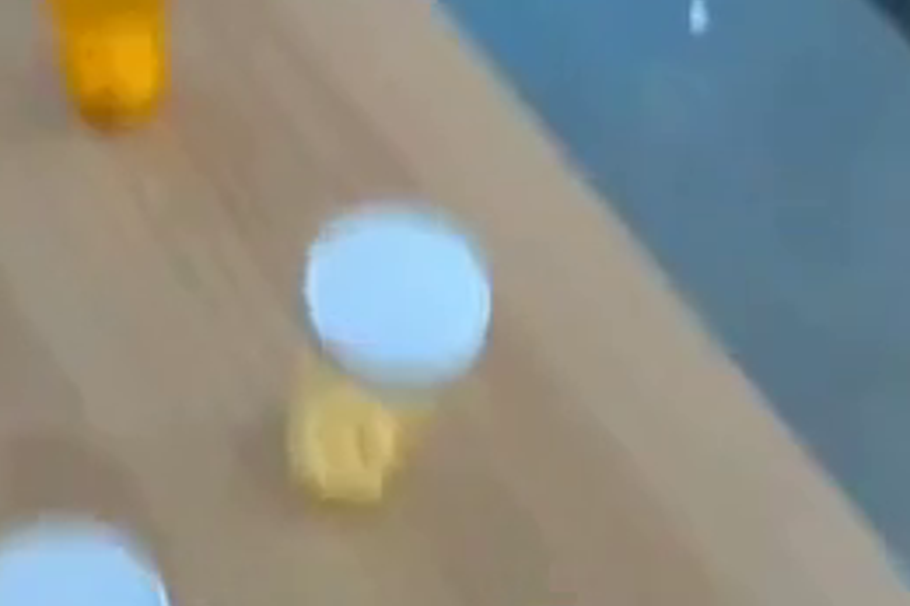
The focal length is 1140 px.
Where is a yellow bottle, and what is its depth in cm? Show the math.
Location: (397, 295)
Edges: (318, 347), (471, 365)
Apparent size = √((471 - 318)² + (365 - 347)²) = 154 px
Real size ≈ 2.1 cm
Distance from the camera = focal length × real size / apparent size = 1140 × 2.1 / 154 = 15.5 cm
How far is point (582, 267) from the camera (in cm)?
23.3
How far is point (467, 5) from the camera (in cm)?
154.4
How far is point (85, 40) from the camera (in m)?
0.220
